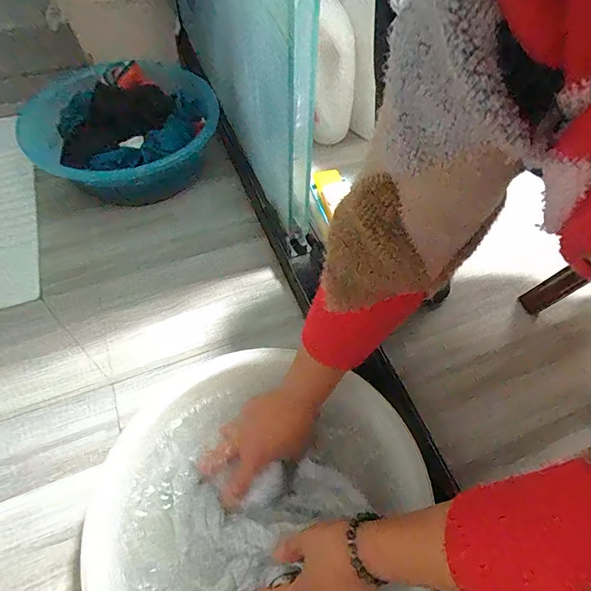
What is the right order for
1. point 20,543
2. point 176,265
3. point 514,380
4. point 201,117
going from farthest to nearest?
point 201,117 > point 176,265 > point 514,380 > point 20,543

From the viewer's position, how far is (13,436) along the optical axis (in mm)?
535

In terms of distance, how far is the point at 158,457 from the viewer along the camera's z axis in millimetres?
456

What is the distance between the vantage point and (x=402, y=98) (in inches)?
9.10

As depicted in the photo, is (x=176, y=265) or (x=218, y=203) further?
(x=218, y=203)

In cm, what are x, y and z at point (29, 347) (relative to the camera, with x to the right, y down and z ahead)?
(-40.1, 8.0, 60.9)

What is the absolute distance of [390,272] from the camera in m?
0.299

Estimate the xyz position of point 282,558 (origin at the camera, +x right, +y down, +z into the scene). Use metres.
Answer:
(-0.013, 0.273, 0.397)

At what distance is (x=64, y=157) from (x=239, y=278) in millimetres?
451

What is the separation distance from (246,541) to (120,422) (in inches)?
9.49

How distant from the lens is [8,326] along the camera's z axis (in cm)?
63.1

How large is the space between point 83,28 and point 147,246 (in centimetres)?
51.3

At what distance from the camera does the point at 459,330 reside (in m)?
0.622

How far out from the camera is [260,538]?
40.7cm

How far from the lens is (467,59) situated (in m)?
0.182

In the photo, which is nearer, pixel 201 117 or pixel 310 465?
pixel 310 465

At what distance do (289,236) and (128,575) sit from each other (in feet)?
1.604

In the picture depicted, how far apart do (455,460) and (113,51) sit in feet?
3.794

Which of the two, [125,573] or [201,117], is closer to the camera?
[125,573]

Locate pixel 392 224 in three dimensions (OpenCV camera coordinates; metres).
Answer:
(0.069, -0.051, 0.278)

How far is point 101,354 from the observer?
600mm

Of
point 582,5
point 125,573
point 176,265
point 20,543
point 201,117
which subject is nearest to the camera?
point 582,5

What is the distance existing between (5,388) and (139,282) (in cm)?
23.9
